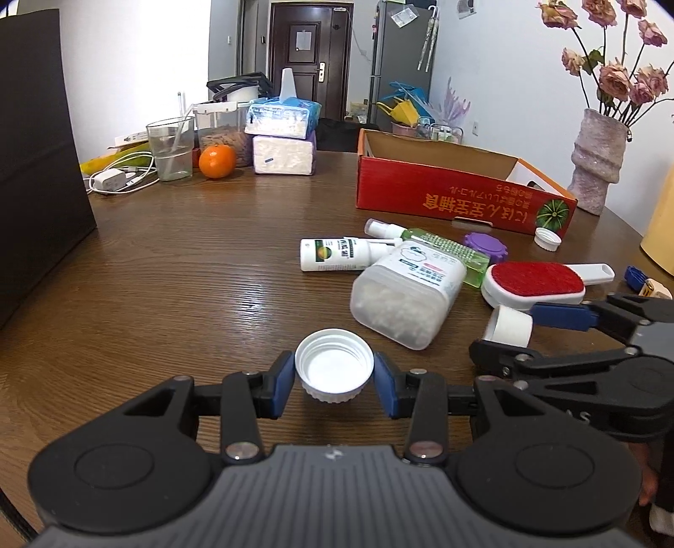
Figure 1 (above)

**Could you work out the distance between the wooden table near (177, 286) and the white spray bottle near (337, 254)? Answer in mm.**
145

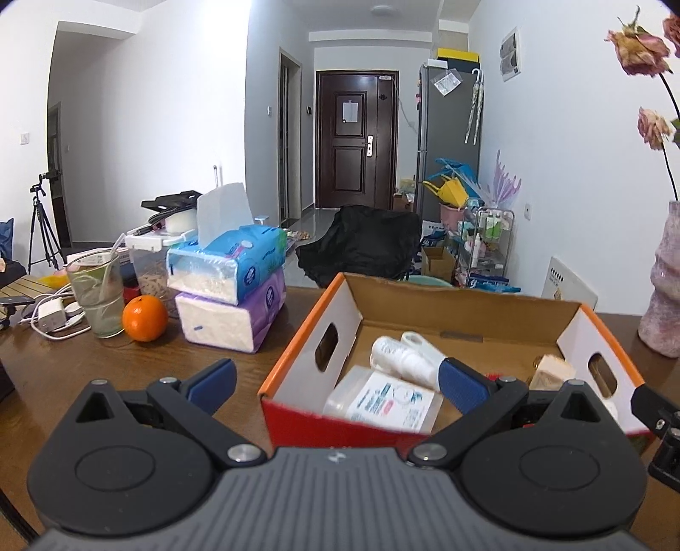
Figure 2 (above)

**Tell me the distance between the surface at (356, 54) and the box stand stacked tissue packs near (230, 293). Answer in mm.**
4592

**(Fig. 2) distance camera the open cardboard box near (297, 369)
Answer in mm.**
245

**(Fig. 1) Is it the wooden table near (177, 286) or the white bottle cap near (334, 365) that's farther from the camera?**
wooden table

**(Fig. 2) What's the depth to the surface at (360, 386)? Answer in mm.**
245

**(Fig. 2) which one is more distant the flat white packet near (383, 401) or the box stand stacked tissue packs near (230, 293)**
box stand stacked tissue packs

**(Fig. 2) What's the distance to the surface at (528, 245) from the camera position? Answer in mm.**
1503

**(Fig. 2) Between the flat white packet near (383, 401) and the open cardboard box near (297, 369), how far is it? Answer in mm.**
71

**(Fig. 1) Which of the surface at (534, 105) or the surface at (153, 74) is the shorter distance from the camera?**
surface at (534, 105)

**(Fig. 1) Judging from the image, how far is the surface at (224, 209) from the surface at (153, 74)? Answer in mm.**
2751

